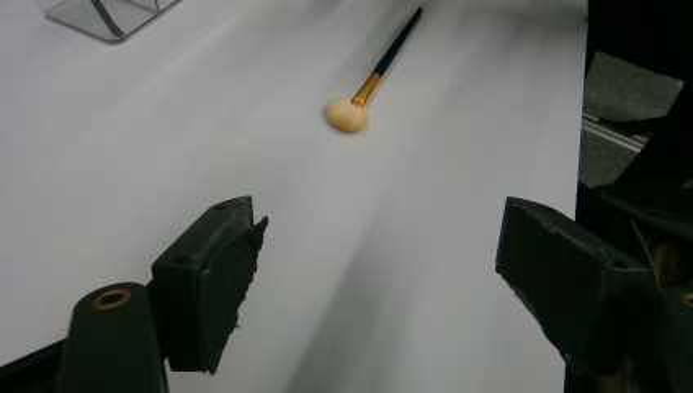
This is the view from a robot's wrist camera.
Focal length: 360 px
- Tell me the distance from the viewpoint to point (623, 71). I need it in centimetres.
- 142.5 cm.
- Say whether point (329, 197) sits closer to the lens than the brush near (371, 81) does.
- Yep.
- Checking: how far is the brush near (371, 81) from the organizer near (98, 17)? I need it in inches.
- 7.5 in.
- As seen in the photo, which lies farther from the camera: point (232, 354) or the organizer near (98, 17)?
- The organizer near (98, 17).
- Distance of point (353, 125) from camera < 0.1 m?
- Nope.
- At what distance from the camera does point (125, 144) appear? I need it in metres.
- 0.192 m.
